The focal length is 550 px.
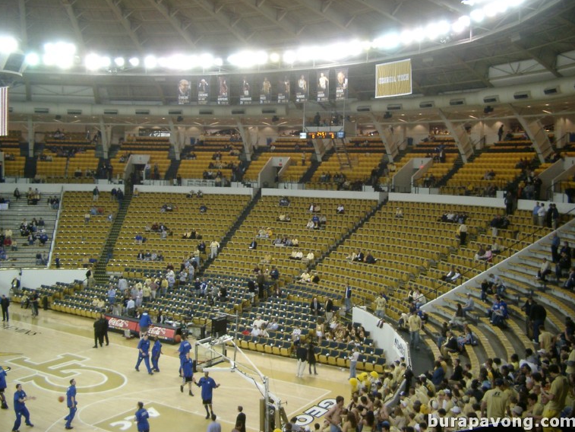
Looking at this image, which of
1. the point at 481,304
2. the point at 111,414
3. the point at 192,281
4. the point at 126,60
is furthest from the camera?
the point at 126,60

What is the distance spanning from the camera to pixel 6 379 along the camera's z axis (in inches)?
665

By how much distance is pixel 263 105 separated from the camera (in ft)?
121

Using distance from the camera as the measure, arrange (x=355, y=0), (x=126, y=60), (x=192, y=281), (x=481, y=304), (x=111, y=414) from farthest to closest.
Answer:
1. (x=126, y=60)
2. (x=192, y=281)
3. (x=355, y=0)
4. (x=481, y=304)
5. (x=111, y=414)

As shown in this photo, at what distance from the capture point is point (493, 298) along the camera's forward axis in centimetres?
1901

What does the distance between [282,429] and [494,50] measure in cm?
1998

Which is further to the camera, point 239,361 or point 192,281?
point 192,281

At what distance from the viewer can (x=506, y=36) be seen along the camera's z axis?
2209 centimetres

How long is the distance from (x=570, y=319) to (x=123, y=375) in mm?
13442

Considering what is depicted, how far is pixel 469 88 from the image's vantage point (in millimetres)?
30104

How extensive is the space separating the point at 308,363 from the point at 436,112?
19788 mm

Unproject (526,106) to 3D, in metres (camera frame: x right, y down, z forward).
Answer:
(12.26, -5.58, 28.22)

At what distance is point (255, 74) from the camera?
108 feet

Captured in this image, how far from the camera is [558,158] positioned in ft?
89.7

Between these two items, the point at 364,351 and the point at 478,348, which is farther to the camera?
the point at 364,351

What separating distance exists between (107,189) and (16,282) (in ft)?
34.4

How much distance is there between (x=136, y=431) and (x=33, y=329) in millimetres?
12319

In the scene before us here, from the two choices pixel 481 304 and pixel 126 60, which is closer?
pixel 481 304

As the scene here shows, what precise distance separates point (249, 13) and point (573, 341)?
74.9 ft

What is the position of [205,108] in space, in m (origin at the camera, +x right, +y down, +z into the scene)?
(-5.54, -7.26, 37.27)

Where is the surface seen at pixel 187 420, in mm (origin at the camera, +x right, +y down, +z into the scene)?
(-2569, 5266, 14300)

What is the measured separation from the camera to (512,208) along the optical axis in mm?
24774

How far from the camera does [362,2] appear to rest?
23.4 metres
